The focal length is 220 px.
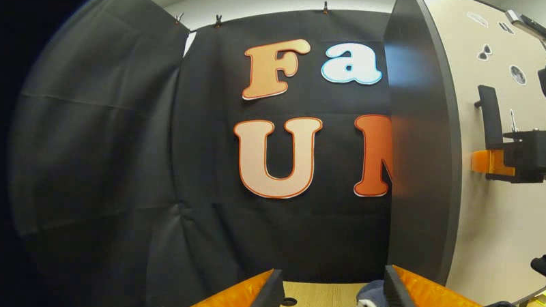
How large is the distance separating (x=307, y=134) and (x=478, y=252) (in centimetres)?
59.8

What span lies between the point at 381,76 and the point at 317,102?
0.264 meters

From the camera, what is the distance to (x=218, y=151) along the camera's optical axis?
0.830 m

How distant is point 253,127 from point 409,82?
52.7 centimetres

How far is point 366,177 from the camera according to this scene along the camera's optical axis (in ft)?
2.062

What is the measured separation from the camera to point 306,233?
67.4cm

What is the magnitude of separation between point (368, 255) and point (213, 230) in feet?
1.868

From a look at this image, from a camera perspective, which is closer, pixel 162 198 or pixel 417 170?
pixel 417 170

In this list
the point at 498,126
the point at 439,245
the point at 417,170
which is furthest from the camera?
the point at 417,170

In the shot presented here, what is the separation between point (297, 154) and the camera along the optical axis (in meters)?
0.706

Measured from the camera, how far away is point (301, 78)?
0.756 meters

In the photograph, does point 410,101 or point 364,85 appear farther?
point 364,85

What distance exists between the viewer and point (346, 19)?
0.774m

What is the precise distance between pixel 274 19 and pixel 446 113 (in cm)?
97.5

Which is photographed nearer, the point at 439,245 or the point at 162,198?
the point at 439,245

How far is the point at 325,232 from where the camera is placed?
650 mm

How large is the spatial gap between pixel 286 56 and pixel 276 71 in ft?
0.285

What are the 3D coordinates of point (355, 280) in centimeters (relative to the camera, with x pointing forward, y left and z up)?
(59.4, -26.1, -50.1)

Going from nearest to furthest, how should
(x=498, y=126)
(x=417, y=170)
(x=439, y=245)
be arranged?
(x=498, y=126) < (x=439, y=245) < (x=417, y=170)

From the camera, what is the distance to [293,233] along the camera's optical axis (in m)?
0.691

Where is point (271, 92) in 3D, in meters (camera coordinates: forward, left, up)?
(0.792, 0.013, 0.258)

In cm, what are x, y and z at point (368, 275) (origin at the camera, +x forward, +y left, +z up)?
(58.0, -30.0, -47.5)

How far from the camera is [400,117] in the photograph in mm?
480
